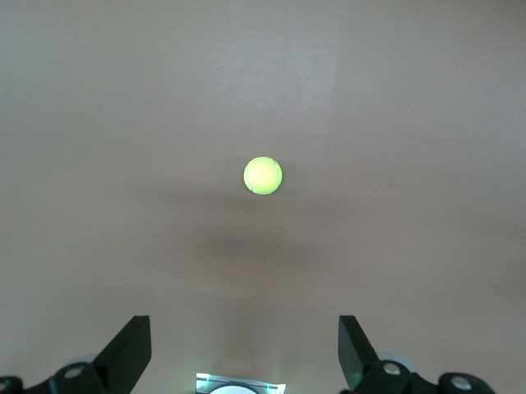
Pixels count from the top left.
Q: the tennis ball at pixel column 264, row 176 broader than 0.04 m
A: Yes
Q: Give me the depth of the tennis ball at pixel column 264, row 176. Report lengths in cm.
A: Its depth is about 51.8 cm.
